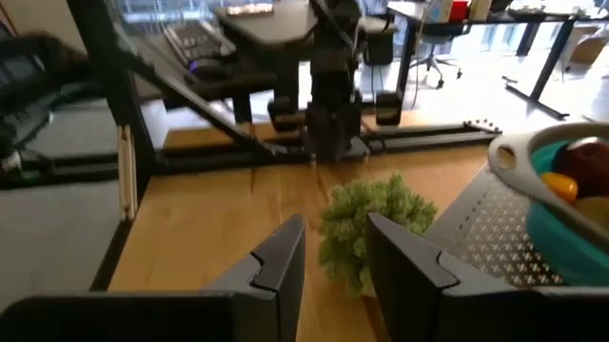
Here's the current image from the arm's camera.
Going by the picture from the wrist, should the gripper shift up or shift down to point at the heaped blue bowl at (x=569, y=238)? down
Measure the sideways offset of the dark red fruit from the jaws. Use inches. 8.5 to the right
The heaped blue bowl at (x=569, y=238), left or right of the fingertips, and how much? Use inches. 6.5 to the right
